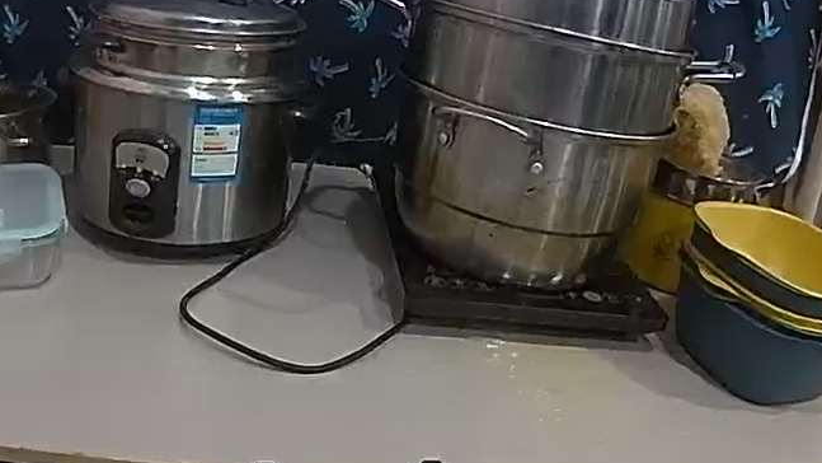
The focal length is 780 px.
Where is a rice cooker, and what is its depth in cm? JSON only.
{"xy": [186, 71], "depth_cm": 72.4}
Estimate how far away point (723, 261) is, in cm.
69.4
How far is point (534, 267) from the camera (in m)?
0.75
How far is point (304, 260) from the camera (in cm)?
85.2
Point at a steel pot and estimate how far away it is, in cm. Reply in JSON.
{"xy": [510, 197], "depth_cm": 70.9}
